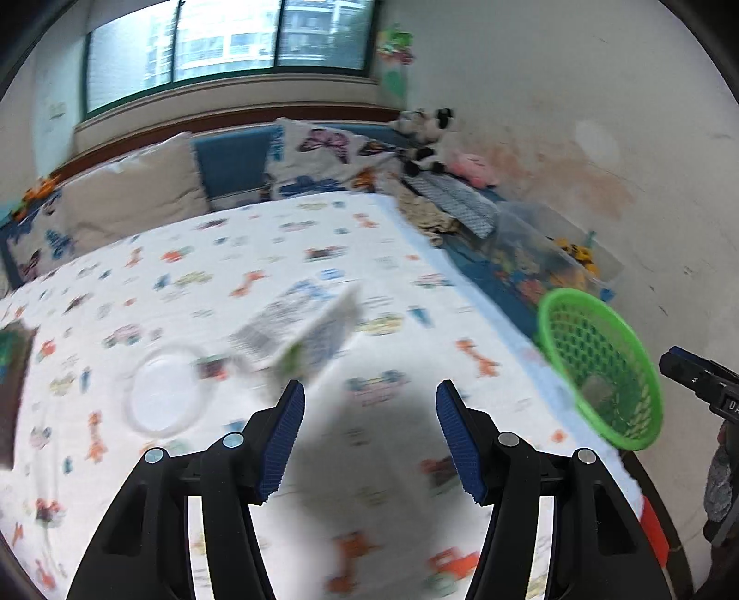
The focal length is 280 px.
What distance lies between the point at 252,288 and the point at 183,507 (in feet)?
0.87

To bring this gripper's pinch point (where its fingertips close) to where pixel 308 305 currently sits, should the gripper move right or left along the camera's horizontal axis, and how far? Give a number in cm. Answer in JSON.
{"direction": "left", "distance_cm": 4.2}

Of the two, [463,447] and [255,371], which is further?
[255,371]

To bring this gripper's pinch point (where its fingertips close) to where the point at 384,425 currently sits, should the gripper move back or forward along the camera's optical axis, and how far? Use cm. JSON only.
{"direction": "forward", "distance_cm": 7.5}

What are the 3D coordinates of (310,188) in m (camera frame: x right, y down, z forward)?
(-0.220, -0.479, 0.991)

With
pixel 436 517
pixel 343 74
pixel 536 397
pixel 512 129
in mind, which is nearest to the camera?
pixel 436 517

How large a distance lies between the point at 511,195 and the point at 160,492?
1.29 meters

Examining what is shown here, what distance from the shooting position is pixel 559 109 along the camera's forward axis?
0.65 m

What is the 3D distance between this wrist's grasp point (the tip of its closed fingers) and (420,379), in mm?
120

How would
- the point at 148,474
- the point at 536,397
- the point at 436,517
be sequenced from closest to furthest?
the point at 148,474 → the point at 436,517 → the point at 536,397

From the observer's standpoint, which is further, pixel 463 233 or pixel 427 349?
pixel 463 233

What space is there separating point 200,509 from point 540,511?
0.25 meters

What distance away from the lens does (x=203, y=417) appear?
0.18 m

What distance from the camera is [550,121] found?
711mm

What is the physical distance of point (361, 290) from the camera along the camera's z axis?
0.31m

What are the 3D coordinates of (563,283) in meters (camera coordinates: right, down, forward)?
(0.545, -0.086, 0.659)

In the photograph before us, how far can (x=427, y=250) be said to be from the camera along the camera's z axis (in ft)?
1.29

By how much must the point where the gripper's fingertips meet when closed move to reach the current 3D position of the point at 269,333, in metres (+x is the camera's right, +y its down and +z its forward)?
(-0.062, -0.023, 0.043)

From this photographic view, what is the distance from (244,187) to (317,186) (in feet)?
1.00

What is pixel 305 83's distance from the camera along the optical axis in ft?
4.31

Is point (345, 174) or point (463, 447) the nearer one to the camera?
point (463, 447)

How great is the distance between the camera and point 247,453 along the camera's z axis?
7.0 centimetres

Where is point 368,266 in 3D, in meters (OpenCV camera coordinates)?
(0.000, -0.060, 0.349)

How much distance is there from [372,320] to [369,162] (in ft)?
3.27

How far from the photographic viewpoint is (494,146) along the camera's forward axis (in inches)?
38.86

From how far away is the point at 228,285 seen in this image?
0.29 meters

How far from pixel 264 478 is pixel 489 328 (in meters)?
0.28
